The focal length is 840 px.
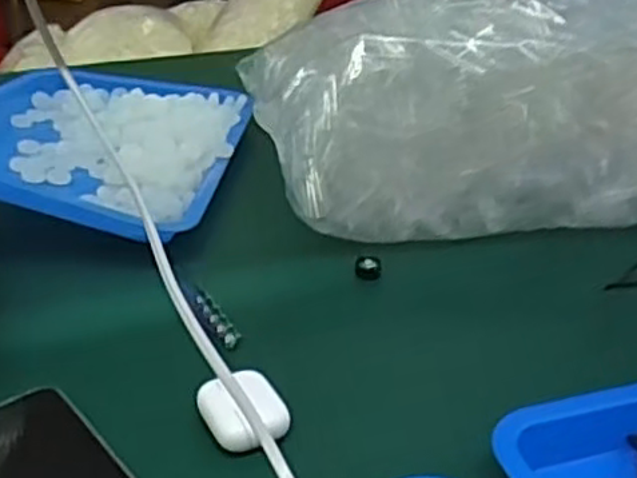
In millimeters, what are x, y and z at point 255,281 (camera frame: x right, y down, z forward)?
(-50, 33, 670)

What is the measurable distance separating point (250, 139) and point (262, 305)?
10.46 inches

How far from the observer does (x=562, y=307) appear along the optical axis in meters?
0.651

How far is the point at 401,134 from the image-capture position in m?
0.705

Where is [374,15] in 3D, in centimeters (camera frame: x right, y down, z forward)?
(5.6, -22.5, 84.8)

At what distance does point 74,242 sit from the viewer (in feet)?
2.415

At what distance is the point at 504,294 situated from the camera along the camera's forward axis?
67.7 centimetres

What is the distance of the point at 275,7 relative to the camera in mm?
2836

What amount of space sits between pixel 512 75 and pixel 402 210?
0.543 ft

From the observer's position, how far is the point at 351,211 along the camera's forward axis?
70.2 cm

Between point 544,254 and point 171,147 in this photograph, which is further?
point 171,147

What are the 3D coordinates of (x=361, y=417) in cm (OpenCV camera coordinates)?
(2.8, 11.6, 55.0)

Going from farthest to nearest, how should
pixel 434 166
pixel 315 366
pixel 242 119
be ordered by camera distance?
pixel 242 119 → pixel 434 166 → pixel 315 366

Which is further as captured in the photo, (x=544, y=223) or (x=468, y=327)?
(x=544, y=223)

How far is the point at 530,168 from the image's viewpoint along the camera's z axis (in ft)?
2.419

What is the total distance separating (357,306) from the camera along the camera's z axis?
25.66 inches

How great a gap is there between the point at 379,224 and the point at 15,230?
1.013ft

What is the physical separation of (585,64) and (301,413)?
0.428 m

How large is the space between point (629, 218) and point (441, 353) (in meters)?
0.261

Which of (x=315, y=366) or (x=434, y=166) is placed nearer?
(x=315, y=366)

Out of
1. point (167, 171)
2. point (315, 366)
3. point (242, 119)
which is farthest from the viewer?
point (242, 119)

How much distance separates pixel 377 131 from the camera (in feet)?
2.300

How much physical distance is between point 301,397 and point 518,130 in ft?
1.069
